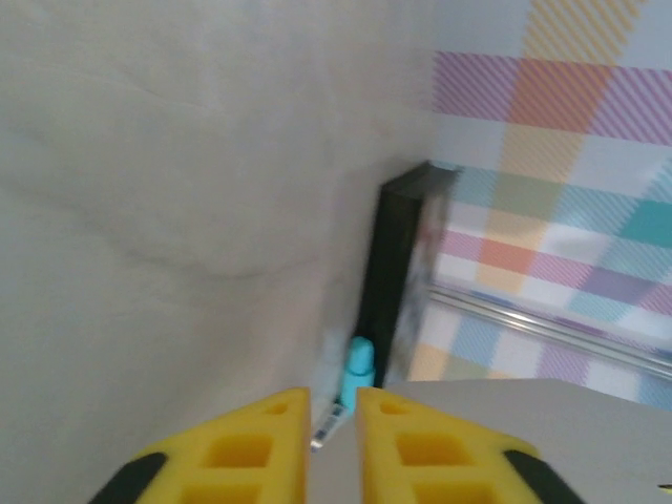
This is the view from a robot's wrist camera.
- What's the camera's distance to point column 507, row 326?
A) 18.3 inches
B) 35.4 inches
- B
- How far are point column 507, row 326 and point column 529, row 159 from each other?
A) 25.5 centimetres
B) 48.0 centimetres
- B
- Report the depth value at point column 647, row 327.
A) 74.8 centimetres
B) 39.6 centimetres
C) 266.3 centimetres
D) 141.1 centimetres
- A
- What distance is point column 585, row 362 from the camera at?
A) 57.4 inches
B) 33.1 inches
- B
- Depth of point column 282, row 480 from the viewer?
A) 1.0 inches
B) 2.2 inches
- B
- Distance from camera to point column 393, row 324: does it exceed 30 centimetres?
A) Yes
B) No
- A
